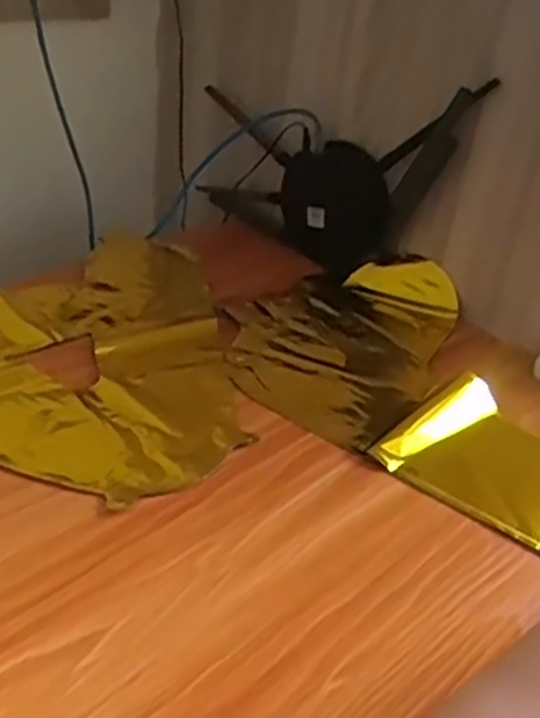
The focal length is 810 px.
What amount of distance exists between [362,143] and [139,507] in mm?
436

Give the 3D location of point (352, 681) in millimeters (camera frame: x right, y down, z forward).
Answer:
(41, 160, 394)

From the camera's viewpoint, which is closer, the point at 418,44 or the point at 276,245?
the point at 418,44

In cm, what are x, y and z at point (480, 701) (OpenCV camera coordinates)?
(8.5, 13.9, 32.1)

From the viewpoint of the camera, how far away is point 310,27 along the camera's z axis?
76.5 cm

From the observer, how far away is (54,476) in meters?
0.50

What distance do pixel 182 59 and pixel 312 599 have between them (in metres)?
0.63

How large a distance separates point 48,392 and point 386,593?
0.28 metres

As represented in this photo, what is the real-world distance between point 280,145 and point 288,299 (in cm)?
17.4

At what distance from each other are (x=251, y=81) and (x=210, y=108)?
0.06 m

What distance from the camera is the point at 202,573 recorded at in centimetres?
44.3

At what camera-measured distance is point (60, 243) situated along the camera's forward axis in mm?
1061

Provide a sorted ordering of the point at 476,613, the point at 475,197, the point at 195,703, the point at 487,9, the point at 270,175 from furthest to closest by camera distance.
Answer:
the point at 270,175, the point at 475,197, the point at 487,9, the point at 476,613, the point at 195,703

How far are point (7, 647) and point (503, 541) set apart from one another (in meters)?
0.29

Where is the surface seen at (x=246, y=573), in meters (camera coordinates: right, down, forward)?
(-0.013, 0.120, 0.448)

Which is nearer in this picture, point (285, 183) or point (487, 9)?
point (487, 9)

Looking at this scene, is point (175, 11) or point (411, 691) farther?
point (175, 11)

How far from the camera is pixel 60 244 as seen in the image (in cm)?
106.1

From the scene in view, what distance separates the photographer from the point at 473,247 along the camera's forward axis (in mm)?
804

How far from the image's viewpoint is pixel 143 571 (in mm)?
443

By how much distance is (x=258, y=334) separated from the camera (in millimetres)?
675

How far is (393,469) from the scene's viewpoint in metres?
0.54

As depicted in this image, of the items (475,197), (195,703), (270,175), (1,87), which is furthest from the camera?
(1,87)
